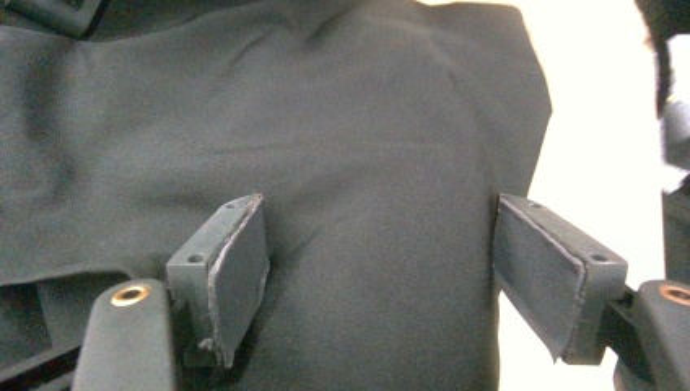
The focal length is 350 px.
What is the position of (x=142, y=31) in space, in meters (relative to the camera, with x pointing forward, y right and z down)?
(0.161, -0.093, -0.075)

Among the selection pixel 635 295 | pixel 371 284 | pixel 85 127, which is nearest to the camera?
pixel 635 295

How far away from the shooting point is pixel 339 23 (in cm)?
16.2

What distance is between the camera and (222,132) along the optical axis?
13.8cm

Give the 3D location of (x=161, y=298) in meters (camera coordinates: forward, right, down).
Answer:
(0.063, -0.033, 0.018)

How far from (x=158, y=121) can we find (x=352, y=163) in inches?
3.34

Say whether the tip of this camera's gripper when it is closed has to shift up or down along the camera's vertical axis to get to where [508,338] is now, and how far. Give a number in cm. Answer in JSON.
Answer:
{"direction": "down", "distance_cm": 3.6}

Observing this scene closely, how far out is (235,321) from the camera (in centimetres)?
7.7

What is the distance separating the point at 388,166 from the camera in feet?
0.403

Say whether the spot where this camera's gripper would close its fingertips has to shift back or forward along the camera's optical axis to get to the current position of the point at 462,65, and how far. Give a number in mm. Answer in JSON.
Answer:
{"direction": "forward", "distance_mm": 34}

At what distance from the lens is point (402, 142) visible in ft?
0.419

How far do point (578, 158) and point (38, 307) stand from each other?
196 mm

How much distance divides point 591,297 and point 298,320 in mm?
71

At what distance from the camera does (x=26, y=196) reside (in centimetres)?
12.6

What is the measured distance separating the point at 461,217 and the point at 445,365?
44 millimetres

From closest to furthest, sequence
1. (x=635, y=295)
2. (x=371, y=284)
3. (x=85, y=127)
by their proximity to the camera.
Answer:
1. (x=635, y=295)
2. (x=371, y=284)
3. (x=85, y=127)

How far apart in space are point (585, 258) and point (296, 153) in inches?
3.51

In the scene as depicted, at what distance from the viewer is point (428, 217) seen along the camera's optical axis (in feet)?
0.371

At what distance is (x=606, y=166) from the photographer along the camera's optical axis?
0.478ft

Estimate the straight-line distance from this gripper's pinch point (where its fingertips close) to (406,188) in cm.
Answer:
1.5

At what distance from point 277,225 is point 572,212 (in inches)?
4.18

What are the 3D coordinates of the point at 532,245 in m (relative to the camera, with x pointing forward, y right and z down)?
(0.083, 0.044, 0.012)

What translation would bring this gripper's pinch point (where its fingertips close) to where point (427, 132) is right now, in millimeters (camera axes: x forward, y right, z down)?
(15, 20, -30)

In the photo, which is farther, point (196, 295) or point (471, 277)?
point (471, 277)

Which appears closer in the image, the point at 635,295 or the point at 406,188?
the point at 635,295

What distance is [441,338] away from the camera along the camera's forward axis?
3.96 inches

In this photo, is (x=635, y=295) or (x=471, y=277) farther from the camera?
(x=471, y=277)
